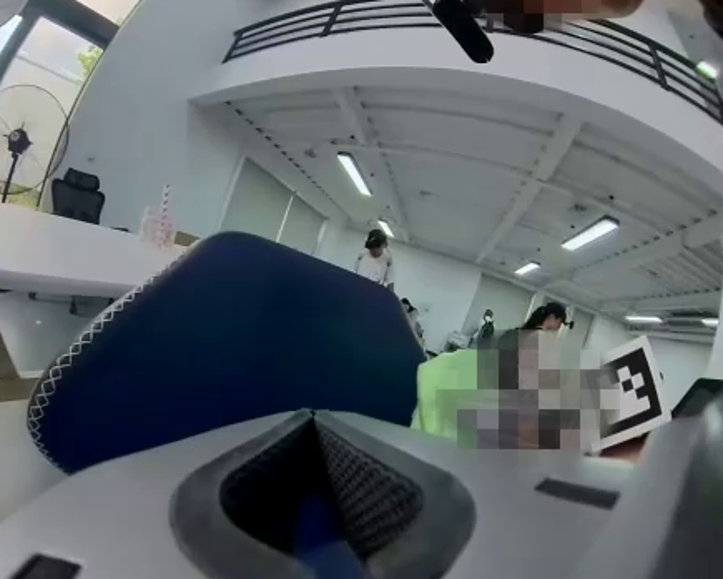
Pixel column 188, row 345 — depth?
roughly 17cm

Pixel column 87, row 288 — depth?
roughly 13cm

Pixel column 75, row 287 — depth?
roughly 12cm

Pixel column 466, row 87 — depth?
roughly 148cm

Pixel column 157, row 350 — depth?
roughly 15cm

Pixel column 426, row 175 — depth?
roughly 346cm

